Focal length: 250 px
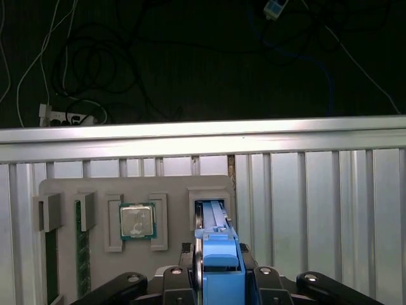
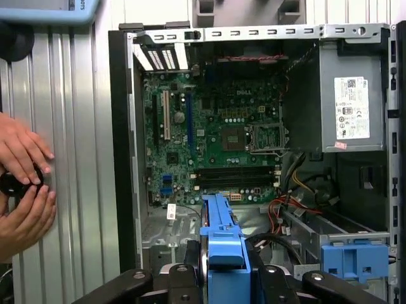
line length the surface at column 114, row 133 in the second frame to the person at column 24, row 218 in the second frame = 27.3cm
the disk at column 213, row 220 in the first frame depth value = 17.5cm
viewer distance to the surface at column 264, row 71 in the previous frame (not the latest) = 111.1cm
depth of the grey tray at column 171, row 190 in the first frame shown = 26.6cm
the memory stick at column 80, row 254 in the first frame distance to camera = 24.5cm
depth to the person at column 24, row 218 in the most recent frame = 42.5cm
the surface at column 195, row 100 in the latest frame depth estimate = 45.3cm
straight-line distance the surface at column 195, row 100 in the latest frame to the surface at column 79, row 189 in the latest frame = 27.5cm
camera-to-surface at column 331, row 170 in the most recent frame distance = 46.8cm
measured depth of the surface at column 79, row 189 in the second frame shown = 47.6cm
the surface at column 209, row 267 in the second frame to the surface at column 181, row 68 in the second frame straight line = 38.1cm
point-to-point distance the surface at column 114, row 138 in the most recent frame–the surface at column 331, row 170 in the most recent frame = 38.9cm
